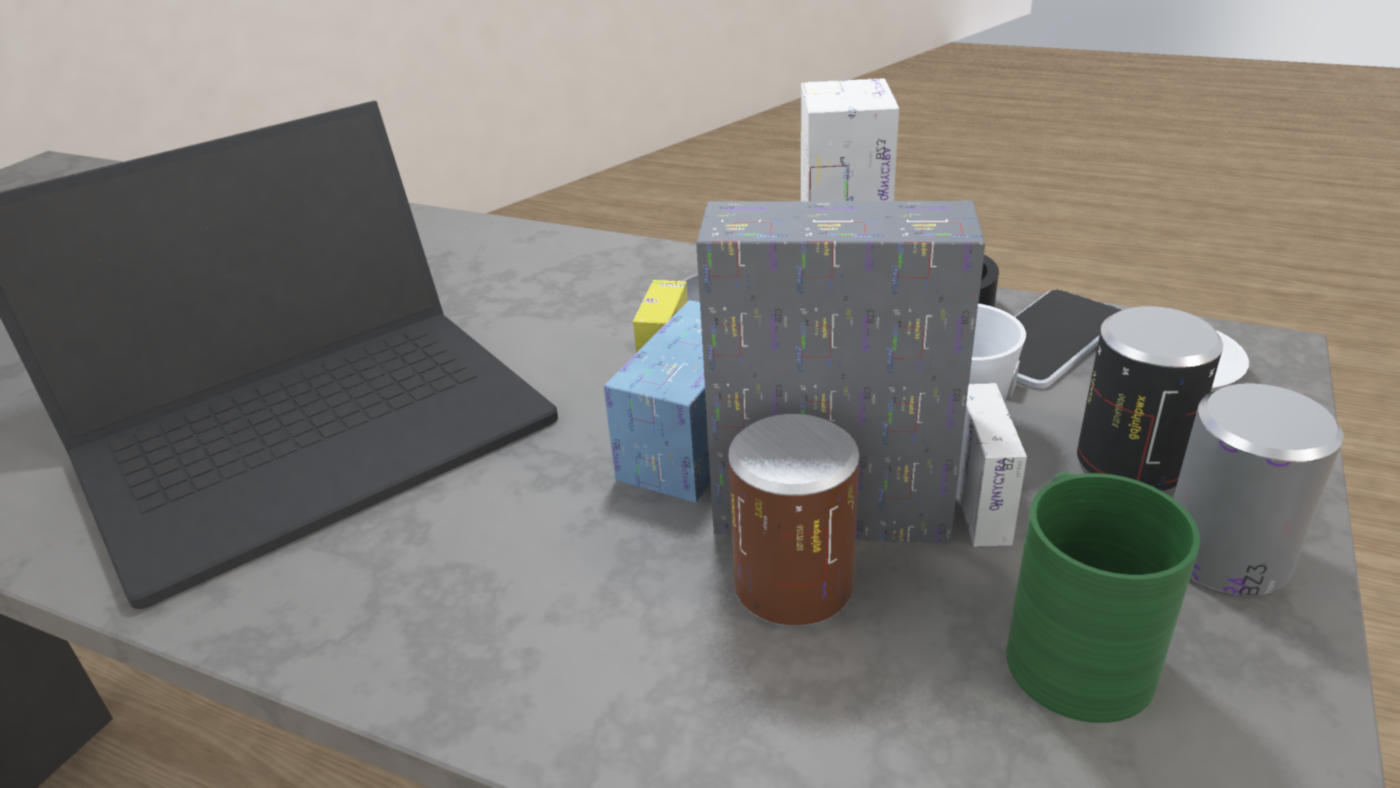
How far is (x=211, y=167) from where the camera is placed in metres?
0.79

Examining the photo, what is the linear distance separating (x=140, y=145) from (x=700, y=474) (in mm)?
2592

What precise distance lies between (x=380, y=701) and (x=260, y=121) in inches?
106.91

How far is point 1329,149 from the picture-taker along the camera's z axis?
3.58 metres

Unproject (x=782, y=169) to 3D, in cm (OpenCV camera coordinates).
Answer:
(30.7, -83.4, 370.3)

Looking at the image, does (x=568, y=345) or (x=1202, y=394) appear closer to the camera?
(x=1202, y=394)

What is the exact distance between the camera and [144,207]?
2.523ft

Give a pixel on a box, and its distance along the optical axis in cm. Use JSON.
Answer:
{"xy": [846, 342], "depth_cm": 57.6}

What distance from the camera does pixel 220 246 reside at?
80.6cm

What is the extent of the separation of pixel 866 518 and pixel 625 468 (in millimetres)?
177

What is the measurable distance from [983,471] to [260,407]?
567 millimetres

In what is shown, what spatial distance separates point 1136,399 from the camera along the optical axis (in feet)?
2.11

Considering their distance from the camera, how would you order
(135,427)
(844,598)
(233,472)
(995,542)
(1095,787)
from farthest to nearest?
(135,427), (233,472), (995,542), (844,598), (1095,787)

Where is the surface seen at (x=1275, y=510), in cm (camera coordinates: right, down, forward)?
(32.2, 6.5, 55.8)

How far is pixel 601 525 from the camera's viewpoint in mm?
685

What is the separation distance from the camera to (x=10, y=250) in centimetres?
72.5

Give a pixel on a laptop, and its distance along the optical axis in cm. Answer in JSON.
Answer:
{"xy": [244, 344], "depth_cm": 83.2}

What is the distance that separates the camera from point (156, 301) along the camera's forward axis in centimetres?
78.7

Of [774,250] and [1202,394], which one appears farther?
[1202,394]
